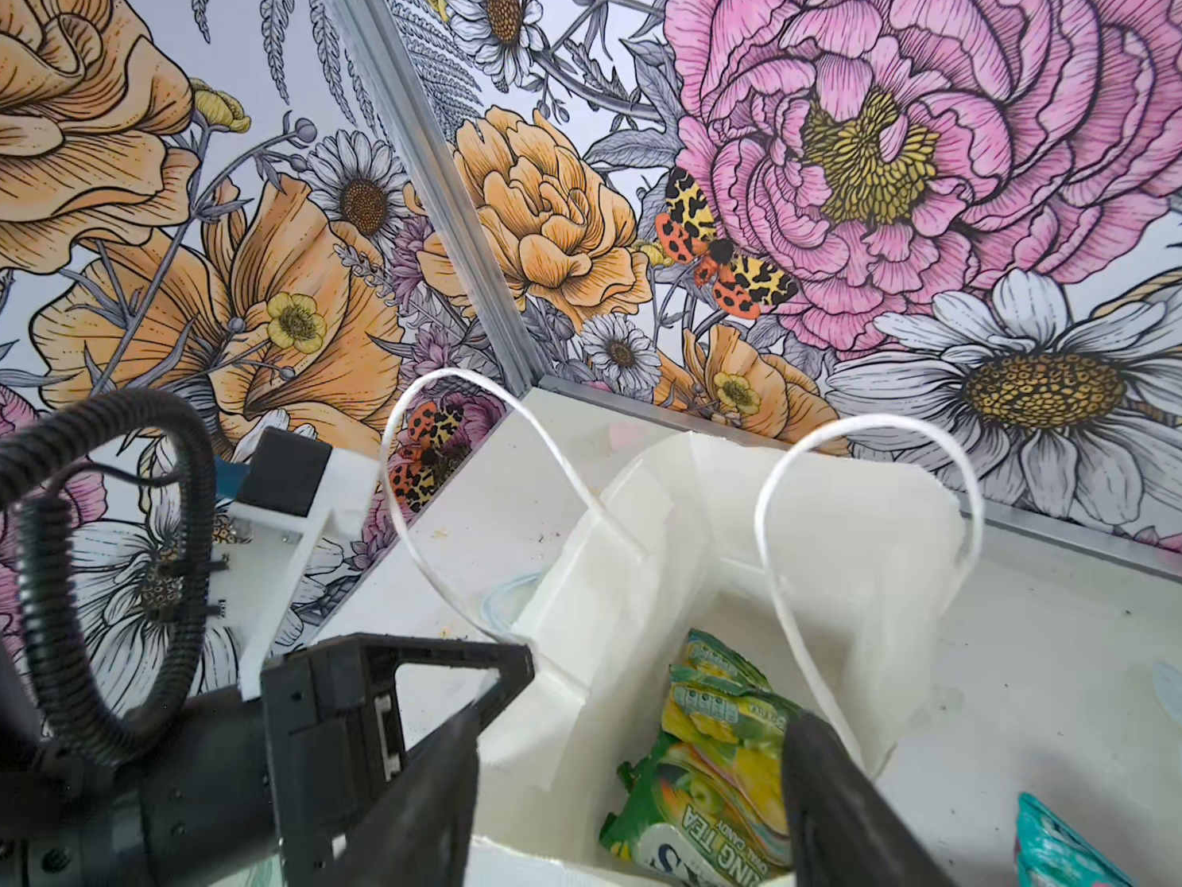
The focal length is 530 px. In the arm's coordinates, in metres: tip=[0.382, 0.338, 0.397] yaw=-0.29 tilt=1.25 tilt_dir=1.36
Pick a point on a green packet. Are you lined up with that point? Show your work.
Green packet: at (683, 832)
Where the gripper would land if it went straight down: below the picture
Offset right in the picture: about -0.032 m
Offset up in the picture: about 0.037 m
Picture right, in the arm's axes = (cos(yaw), sin(yaw)) = (cos(-0.29), sin(-0.29)) = (0.958, -0.286)
Picture up, in the arm's axes = (-sin(yaw), cos(yaw)) = (0.286, 0.958)
Move = offset right * picture right + offset up * picture up = -0.032 * (0.958, -0.286) + 0.037 * (0.286, 0.958) = (-0.020, 0.045) m
New position = tip + move = (0.382, 0.338) + (-0.020, 0.045) = (0.362, 0.383) m
Length of the move = sqrt((-0.020)^2 + 0.045^2) = 0.049 m
Lined up (within 0.02 m)? 0.049 >= 0.02, so no
